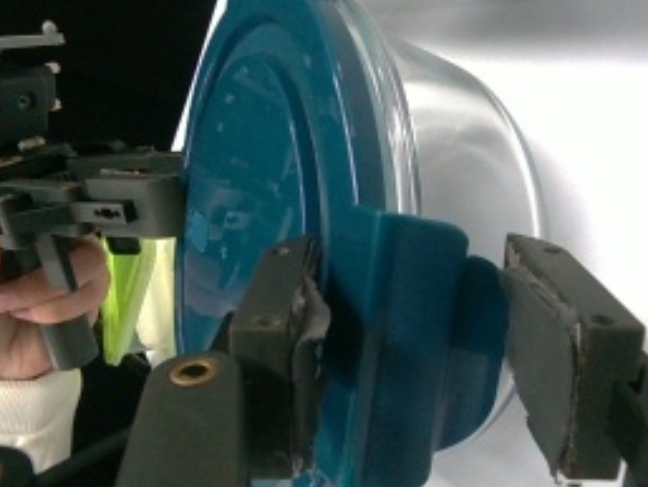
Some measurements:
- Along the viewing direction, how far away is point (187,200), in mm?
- 231 mm or so.
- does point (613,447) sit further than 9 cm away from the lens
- no
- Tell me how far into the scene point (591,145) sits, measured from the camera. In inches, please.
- Somewhere near 5.9 in.
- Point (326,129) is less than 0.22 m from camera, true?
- yes
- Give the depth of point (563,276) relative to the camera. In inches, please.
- Somewhere near 3.2 in.
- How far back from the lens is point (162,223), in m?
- Depth: 0.235 m.
